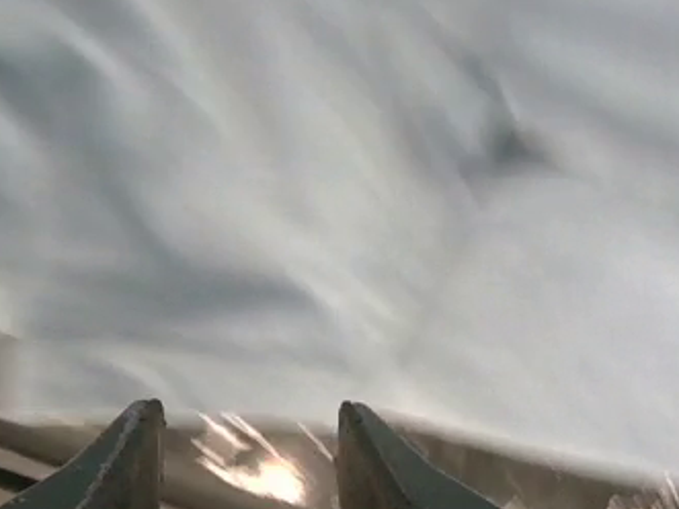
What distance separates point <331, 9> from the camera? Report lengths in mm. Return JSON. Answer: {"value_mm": 236}
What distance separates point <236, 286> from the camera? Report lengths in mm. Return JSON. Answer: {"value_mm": 276}
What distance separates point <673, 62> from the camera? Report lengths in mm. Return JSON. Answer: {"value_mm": 236}
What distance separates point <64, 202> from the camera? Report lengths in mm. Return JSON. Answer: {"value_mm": 268}
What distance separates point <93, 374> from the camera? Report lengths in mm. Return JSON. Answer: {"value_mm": 297}
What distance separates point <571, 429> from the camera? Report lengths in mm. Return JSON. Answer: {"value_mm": 287}
